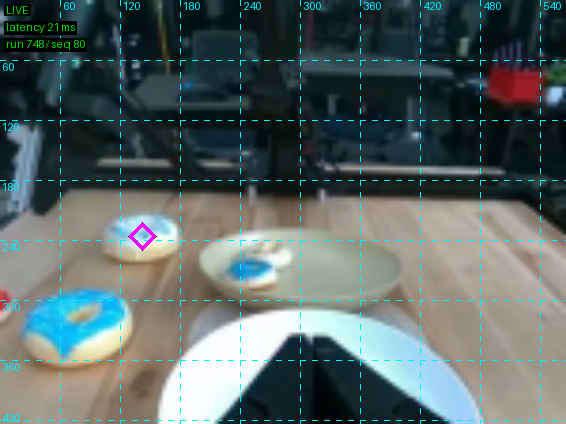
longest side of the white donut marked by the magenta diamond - 8.2 centimeters
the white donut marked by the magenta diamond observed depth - 52.5 centimeters
